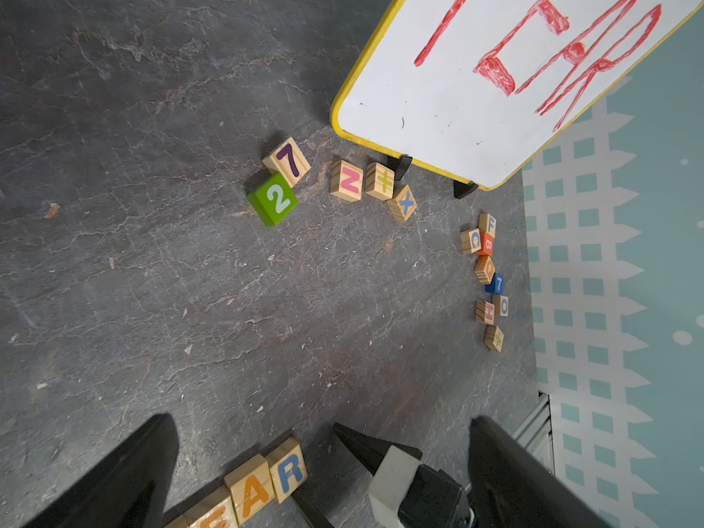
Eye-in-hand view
Between point column 443, row 465 and point column 224, row 333, how far is it (cm)?
35.4 cm
Not the pixel distance, the real one: how far is point column 620, row 101 from point column 338, row 185 (cm)?
58.5 cm
Range to point column 443, row 465 (cm)?
43.3 cm
Can you tell how far point column 620, row 101 is from the camera (cm)?
58.6 cm
